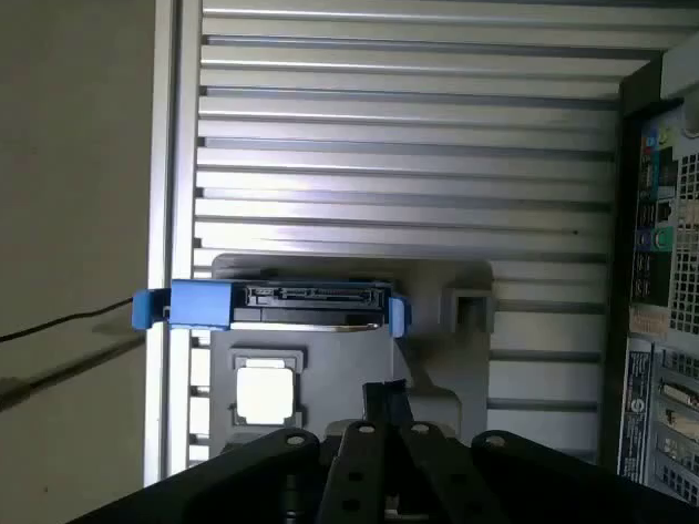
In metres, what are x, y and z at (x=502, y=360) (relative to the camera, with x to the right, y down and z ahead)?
(0.119, 0.077, 0.340)

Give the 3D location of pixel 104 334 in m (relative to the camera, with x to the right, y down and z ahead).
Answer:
(-0.656, 0.193, 1.163)

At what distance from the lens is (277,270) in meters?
0.335

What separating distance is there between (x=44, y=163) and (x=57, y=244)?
8.82 inches

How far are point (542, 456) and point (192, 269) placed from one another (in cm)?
29.9

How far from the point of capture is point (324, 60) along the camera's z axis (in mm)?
342

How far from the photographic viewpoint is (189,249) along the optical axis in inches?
13.54

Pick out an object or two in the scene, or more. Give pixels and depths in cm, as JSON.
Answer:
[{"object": "disk", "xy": [277, 306], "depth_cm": 19.1}]

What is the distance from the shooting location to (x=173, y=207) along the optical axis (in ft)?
1.138

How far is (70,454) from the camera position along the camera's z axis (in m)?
1.160

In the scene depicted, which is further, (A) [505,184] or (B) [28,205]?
(B) [28,205]

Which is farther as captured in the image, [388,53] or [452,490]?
[388,53]

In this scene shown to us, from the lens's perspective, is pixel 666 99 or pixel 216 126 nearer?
pixel 666 99

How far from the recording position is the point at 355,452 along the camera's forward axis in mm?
103

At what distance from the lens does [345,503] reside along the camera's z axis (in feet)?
0.272

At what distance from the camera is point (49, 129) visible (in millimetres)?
1185

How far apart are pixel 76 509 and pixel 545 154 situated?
1421 millimetres

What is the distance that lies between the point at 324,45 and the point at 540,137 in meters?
0.182
